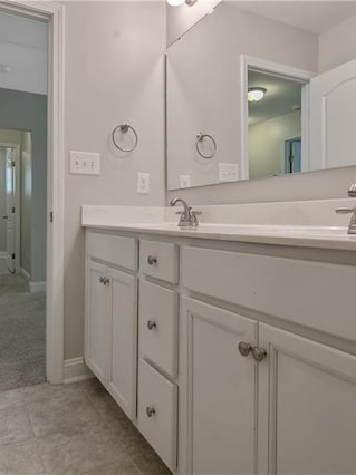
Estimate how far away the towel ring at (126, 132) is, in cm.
195.3
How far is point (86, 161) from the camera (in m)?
1.858
